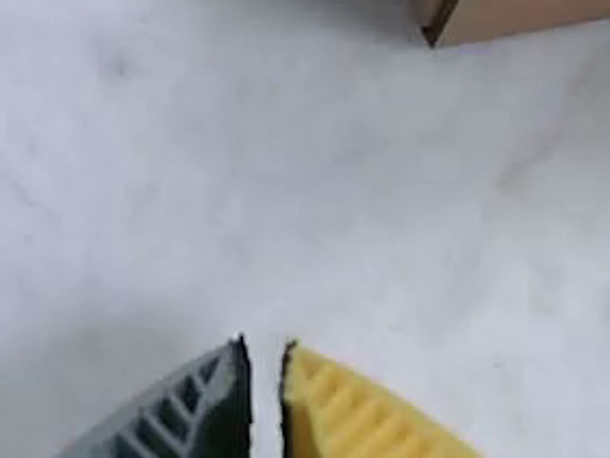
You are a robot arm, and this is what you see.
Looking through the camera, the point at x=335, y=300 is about 0.149 m away.
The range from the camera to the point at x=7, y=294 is 0.147 m.
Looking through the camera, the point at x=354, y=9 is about 0.156 m away.
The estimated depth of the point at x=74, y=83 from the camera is 0.152 m.
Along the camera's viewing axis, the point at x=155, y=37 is 0.154 m out.
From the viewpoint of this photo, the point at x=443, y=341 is 0.149 m away.
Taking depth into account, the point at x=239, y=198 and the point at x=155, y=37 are 0.029 m apart.
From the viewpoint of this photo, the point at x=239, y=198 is 0.151 m away.
